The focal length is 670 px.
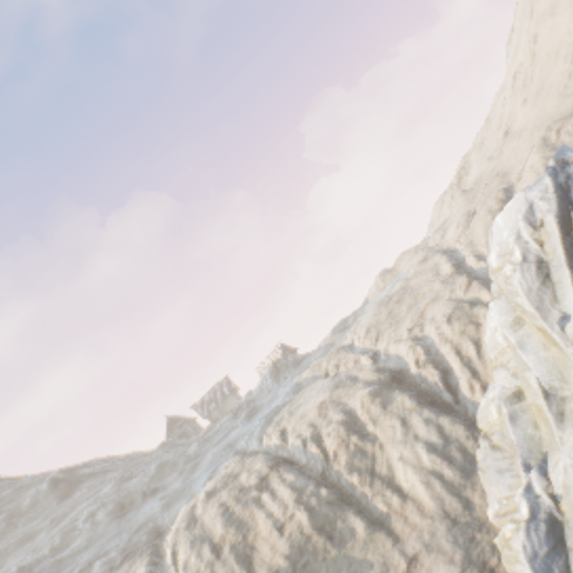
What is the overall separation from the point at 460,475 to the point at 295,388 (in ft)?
91.4

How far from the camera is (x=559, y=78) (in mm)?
51727

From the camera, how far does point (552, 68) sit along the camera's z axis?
54.5 metres

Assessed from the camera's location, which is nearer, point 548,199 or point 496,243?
point 548,199

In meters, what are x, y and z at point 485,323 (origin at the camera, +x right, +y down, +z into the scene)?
(10.49, 1.66, 35.13)

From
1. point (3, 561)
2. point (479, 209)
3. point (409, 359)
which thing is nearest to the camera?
point (409, 359)

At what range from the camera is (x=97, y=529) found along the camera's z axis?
199 feet

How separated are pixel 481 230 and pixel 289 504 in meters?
22.7

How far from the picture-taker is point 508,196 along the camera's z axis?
4694cm

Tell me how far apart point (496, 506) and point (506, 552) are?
254 centimetres

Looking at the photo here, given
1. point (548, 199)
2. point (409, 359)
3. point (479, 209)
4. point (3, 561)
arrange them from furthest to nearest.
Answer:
point (3, 561), point (479, 209), point (409, 359), point (548, 199)

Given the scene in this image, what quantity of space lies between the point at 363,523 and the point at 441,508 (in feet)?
13.4

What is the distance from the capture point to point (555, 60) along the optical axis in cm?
5477

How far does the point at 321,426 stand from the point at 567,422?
61.9 feet

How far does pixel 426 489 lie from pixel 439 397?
715 cm

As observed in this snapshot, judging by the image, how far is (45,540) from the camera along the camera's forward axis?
67260mm

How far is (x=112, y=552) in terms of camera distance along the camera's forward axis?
167ft

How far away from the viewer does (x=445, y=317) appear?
131 ft

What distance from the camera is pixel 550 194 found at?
1046 inches

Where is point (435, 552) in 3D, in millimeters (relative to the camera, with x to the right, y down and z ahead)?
(5984, 10216, 27948)

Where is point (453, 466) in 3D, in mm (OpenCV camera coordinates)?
(7467, 7611, 30499)

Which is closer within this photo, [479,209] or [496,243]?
[496,243]
